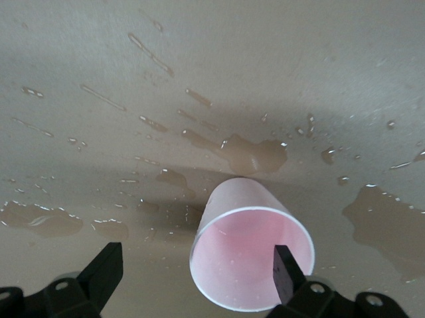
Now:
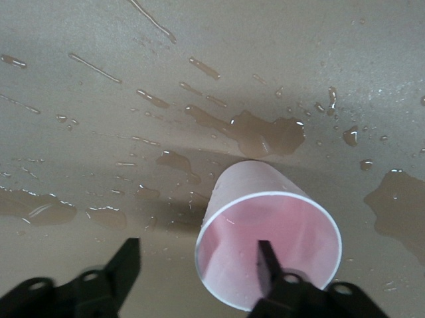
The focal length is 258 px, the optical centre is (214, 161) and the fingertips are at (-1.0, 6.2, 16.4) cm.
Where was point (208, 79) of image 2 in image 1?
[202, 107]
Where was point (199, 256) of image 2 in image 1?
[193, 263]
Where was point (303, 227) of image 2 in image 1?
[285, 237]
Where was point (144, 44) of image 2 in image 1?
[146, 78]
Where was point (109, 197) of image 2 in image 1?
[113, 211]
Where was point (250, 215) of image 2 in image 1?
[239, 227]
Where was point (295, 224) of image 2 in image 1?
[279, 235]
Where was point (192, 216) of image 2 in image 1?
[188, 227]
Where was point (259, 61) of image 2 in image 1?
[246, 92]
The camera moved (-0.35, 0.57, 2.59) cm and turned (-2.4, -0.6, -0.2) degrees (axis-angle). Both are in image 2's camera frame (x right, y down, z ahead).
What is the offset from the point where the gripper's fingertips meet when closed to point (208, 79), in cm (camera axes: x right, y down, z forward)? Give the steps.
In image 1: (202, 107)
Lens distortion: small
With the camera's turn undone = (202, 107) rotated by (2.4, 0.6, 0.2) degrees = (205, 96)
Shift in y = 96 - 79 = 17 px
Pixels from centre = 96 - 161 = -65 px
Depth = (focal length * move down - pixels from centre * move ahead) / shift = (258 * 0.57 - (-65) * 2.59) / 17 = (147.06 - (-168.35)) / 17 = 315.41 / 17 = 18.6 cm
Right of the camera = (x - centre x) * depth / focal length = (208 - 214) * 18.6 / 258 = -0.4 cm
Down from the camera = (y - centre y) * depth / focal length = (79 - 161) * 18.6 / 258 = -5.9 cm
From the fingertips = (right, down, depth) - fingertips = (-0.4, -5.9, 18.6) - (-1.0, 6.2, 16.4) = (0.6, -12.1, 2.2) cm
Between the fingers? no
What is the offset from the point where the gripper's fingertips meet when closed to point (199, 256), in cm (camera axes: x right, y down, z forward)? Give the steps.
In image 1: (193, 263)
Lens distortion: small
With the camera's turn undone = (193, 263) rotated by (2.4, 0.6, 0.2) degrees = (196, 251)
Shift in y = 251 - 256 = -5 px, too small to triangulate
Depth ≈ 13.6 cm
Right of the camera = (x - centre x) * depth / focal length = (199 - 214) * 13.6 / 258 = -0.8 cm
Down from the camera = (y - centre y) * depth / focal length = (256 - 161) * 13.6 / 258 = 5.0 cm
From the fingertips = (right, down, depth) - fingertips = (-0.8, 5.0, 13.6) - (-1.0, 6.2, 16.4) = (0.2, -1.2, -2.8) cm
Between the fingers? maybe
